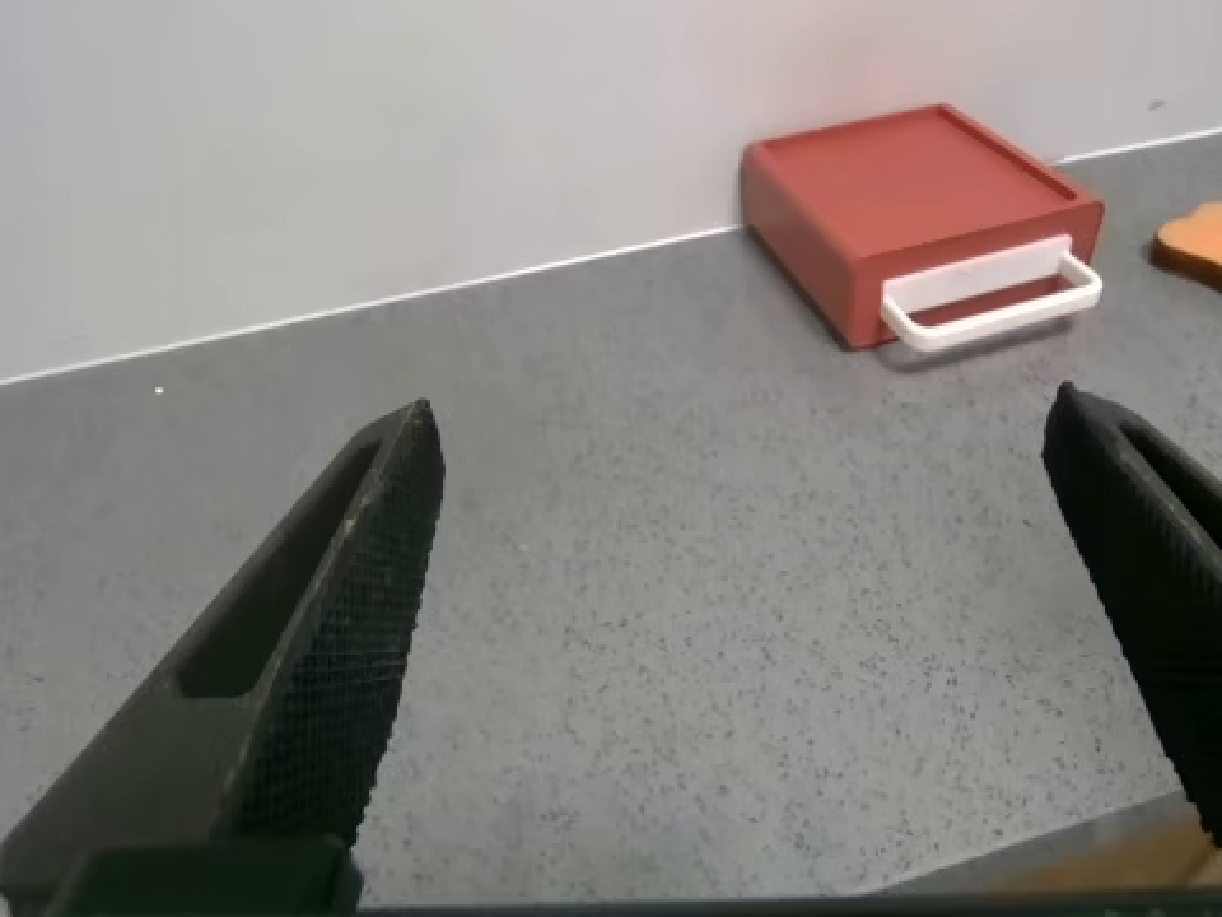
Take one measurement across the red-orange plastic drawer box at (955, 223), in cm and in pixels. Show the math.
True span ~ 22.8 cm
Edges: (780, 260), (1092, 196)
Apparent span = sqrt((1092 - 780)**2 + (260 - 196)**2) = 318 px
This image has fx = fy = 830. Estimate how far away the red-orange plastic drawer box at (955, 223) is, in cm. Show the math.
Distance from the camera = focal length * true span / apparent span = 830 * 22.8 / 318 = 59.5 cm
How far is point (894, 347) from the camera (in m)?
0.60
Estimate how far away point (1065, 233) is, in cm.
58.7
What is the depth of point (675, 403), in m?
0.58
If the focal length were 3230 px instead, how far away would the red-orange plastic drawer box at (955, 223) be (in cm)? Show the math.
Distance from the camera = focal length * true span / apparent span = 3230 * 22.8 / 318 = 231.6 cm
